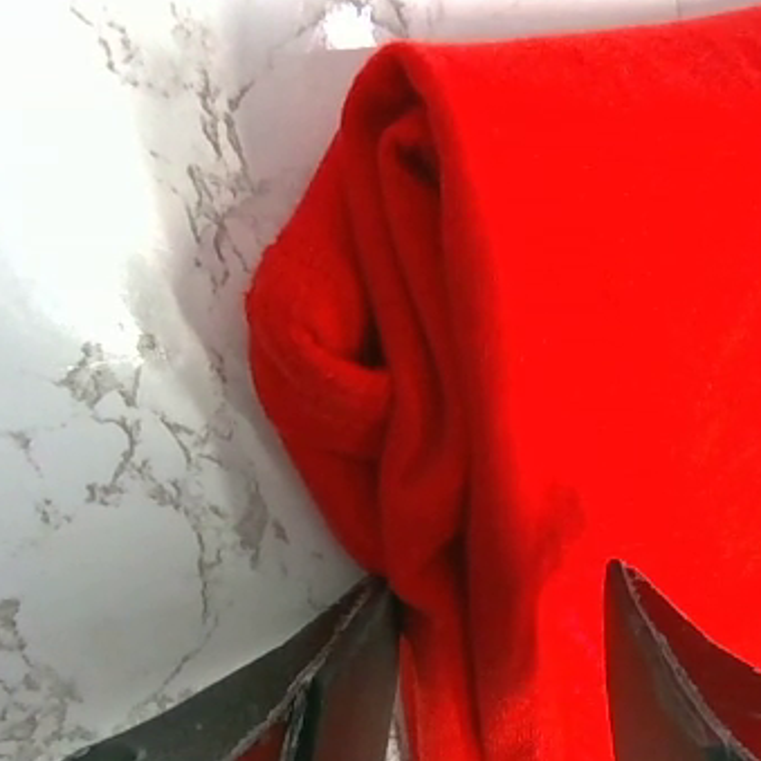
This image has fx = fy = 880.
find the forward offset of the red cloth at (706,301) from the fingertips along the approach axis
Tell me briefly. The red cloth at (706,301) is 0.039 metres ahead.
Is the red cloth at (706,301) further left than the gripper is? no
